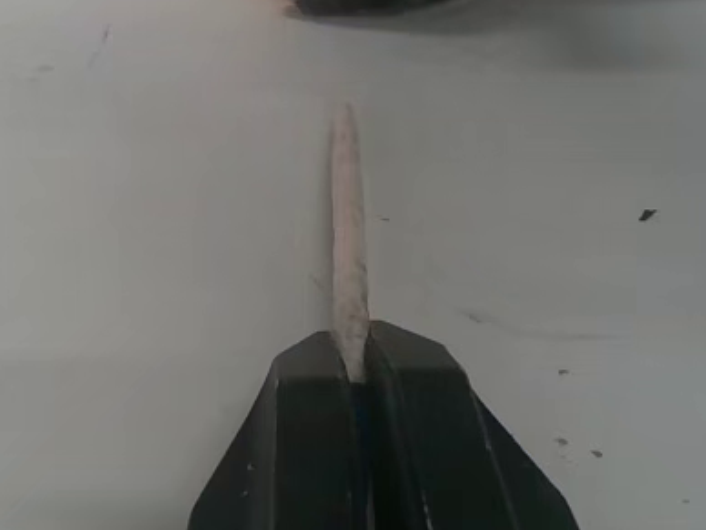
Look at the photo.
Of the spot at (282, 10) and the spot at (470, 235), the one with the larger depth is the spot at (282, 10).
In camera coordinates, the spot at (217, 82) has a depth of 129mm.
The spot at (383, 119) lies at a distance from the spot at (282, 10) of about 33mm.
